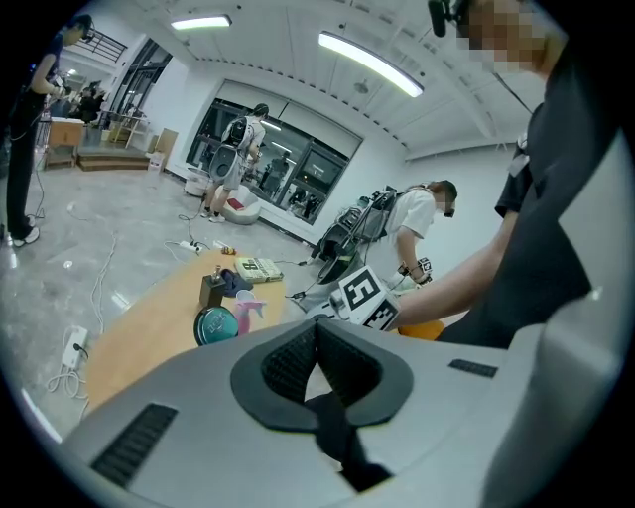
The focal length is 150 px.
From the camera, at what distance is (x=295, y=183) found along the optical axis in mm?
3147

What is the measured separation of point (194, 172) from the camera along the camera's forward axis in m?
2.249

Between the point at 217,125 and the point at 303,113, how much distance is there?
202.4cm

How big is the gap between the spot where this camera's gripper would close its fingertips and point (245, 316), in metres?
0.393

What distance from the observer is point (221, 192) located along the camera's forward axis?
1836 mm

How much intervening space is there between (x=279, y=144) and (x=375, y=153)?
2.080m

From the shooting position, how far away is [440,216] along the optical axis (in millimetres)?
1652

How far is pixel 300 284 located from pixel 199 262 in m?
1.252

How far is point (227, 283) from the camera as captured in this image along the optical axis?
1.965 ft

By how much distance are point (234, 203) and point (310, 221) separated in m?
1.606

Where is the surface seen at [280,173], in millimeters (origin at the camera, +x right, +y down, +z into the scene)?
(-817, -1741, 3078)

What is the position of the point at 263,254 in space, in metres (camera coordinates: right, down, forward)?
(-0.722, 0.049, 1.957)

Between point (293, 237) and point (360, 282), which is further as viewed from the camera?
point (293, 237)

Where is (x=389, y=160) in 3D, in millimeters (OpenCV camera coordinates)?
(1557, -1951, 2745)

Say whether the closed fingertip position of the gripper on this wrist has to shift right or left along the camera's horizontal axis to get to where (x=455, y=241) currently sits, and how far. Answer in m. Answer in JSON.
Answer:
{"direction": "right", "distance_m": 1.584}

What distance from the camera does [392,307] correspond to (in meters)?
0.185

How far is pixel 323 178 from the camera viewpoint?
122.86 inches

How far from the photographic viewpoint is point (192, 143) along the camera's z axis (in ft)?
7.938

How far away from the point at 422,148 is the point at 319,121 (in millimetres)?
2130

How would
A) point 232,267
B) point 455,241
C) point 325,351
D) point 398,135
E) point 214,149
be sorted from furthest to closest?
point 214,149 → point 398,135 → point 455,241 → point 232,267 → point 325,351

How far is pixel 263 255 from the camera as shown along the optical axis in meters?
1.930

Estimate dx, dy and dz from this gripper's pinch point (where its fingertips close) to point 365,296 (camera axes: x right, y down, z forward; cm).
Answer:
(5.8, 0.8, 8.4)

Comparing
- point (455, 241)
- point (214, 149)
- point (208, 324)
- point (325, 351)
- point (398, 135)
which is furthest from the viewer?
point (214, 149)

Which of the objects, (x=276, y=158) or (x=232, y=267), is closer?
(x=232, y=267)

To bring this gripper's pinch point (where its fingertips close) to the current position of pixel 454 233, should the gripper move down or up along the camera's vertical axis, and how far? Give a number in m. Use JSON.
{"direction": "up", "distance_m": 0.256}

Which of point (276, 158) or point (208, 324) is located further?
point (276, 158)

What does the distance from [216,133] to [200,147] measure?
0.506 meters
